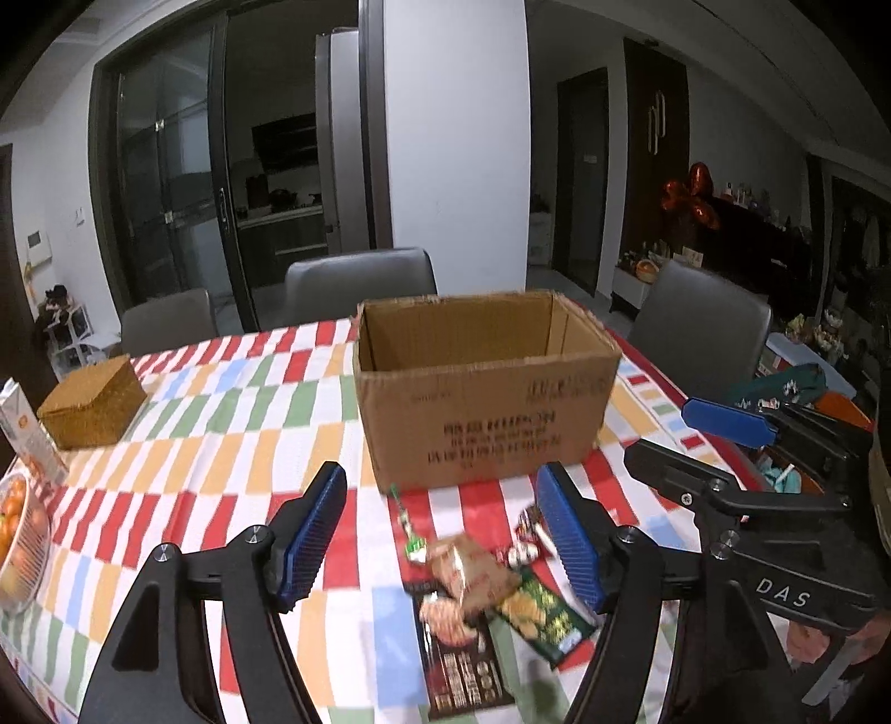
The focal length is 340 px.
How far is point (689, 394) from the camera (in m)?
0.693
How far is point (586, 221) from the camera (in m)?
2.786
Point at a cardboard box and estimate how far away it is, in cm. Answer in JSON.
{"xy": [496, 385], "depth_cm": 27.0}
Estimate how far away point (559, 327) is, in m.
0.395
